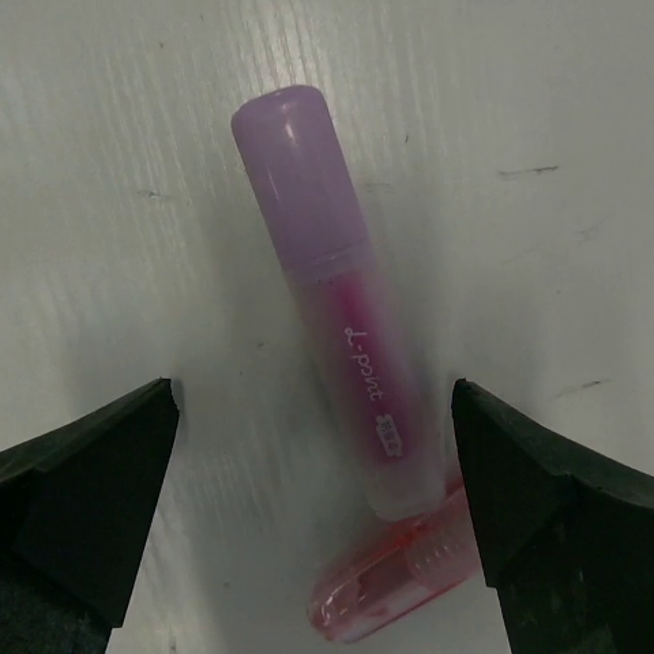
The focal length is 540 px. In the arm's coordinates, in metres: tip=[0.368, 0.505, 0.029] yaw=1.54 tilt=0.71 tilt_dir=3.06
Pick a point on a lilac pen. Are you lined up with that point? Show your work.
Lilac pen: pixel (284, 128)
Where the gripper would land if it went straight down: (312, 388)
Gap right in the image ≈ -0.006 m
Gap up in the image ≈ 0.067 m
Image right, in the arm's axes = (cos(yaw), sin(yaw)) = (cos(1.54), sin(1.54)) = (0.031, 1.000)
Image up, in the arm's axes = (-sin(yaw), cos(yaw)) = (-1.000, 0.031)
Move = gap right × image right + gap up × image up = -0.006 × (0.031, 1.000) + 0.067 × (-1.000, 0.031) = (-0.067, -0.004) m
Target = tip + move = (0.368, 0.505) + (-0.067, -0.004) = (0.301, 0.501) m
Distance to move = √((-0.067)² + (-0.004)²) = 0.067 m
Lined up (within 0.02 m)? 0.067 ≥ 0.02, so no
